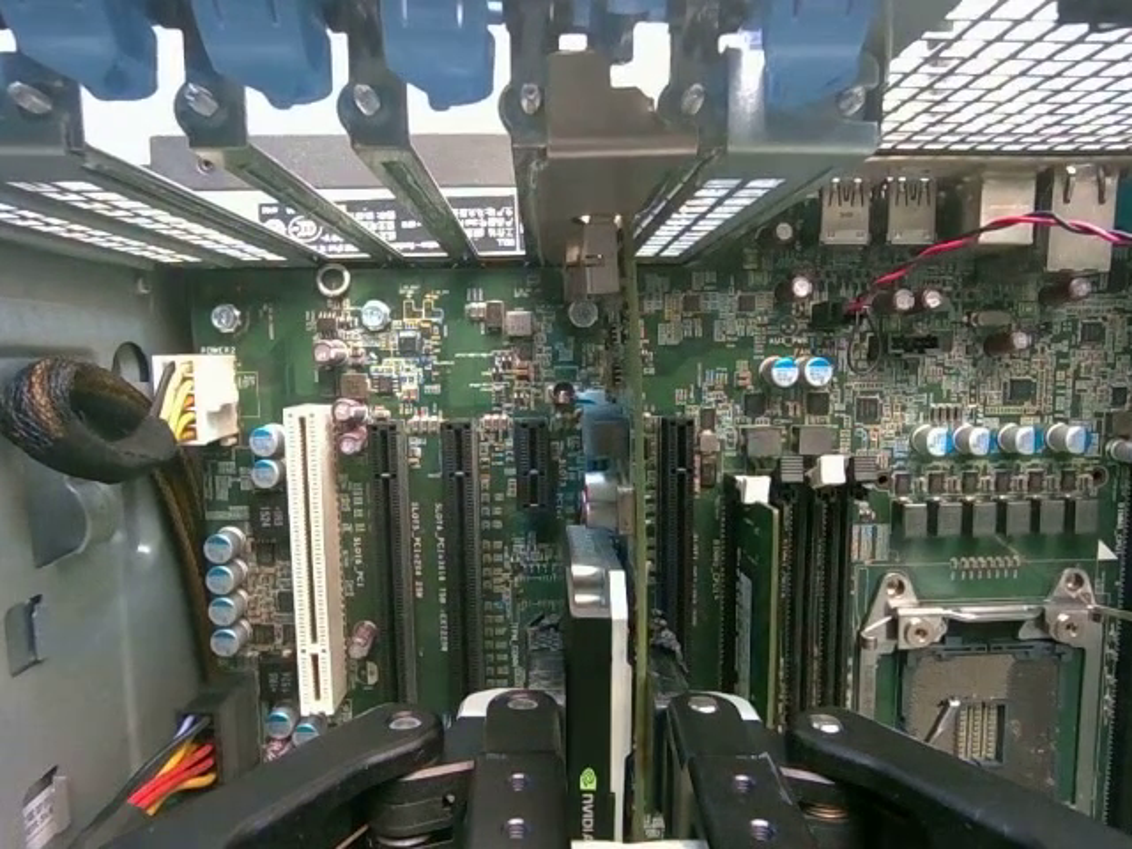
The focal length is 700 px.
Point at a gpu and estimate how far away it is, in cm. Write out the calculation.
Position in the image: (600, 637)
Edges: (566, 683), (631, 681)
Apparent size = √((631 - 566)² + (683 - 681)²) = 65 px
Actual size ≈ 1.2 cm
Depth = focal length · actual size / apparent size = 700 · 1.2 / 65 = 12.9 cm
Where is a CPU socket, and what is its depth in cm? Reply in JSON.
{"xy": [971, 662], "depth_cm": 21.0}
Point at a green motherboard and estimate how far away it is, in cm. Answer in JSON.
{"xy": [441, 356], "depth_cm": 19.8}
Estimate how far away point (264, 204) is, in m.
0.196
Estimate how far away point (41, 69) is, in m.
0.084
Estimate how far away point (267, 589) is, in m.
0.202
